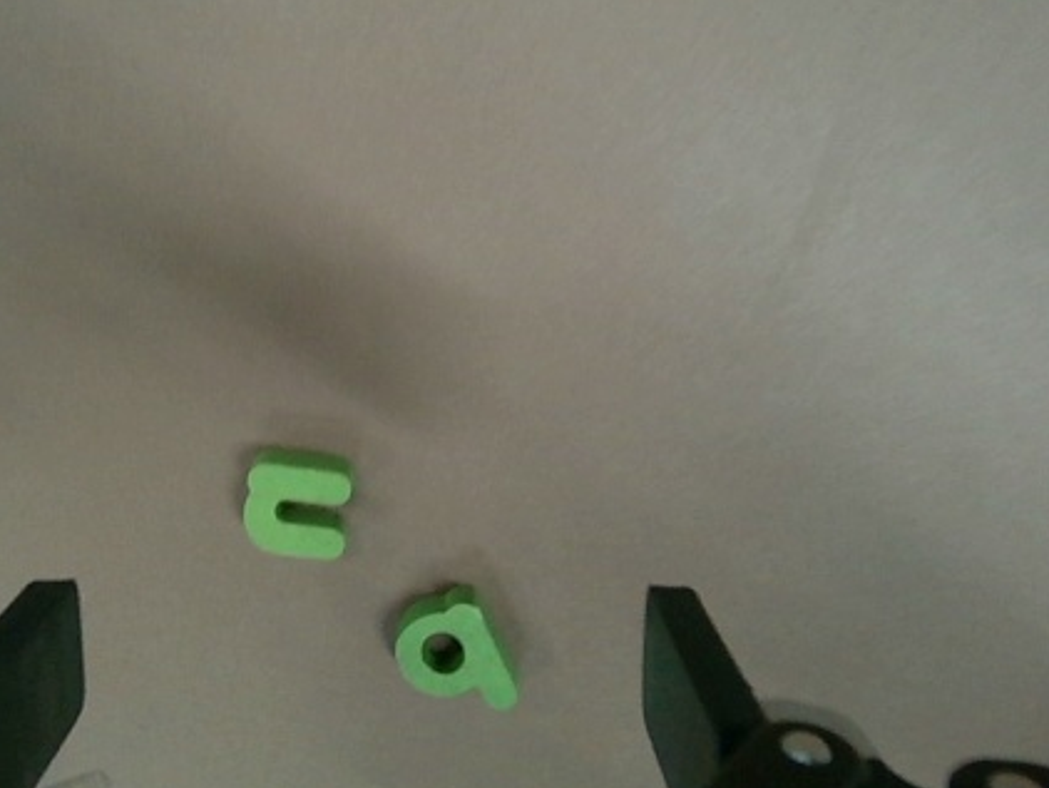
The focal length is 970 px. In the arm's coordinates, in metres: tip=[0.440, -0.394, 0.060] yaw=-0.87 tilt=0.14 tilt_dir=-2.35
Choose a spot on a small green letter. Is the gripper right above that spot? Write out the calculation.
Small green letter: at (451, 652)
Where the gripper would land: (375, 473)
Offset right in the image ≈ 0.018 m
Offset up in the image ≈ -0.048 m
Image right, in the arm's axes = (cos(yaw), sin(yaw)) = (cos(-0.87), sin(-0.87)) = (0.645, -0.764)
Image up, in the arm's axes = (-sin(yaw), cos(yaw)) = (0.764, 0.645)
Move = offset right × image right + offset up × image up = 0.018 × (0.645, -0.764) + (-0.048) × (0.764, 0.645) = (-0.025, -0.045) m
New position = tip + move = (0.440, -0.394) + (-0.025, -0.045) = (0.415, -0.439) m
Length of the move = √((-0.025)² + (-0.045)²) = 0.051 m
Lined up (within 0.02 m)? 0.051 ≥ 0.02, so no
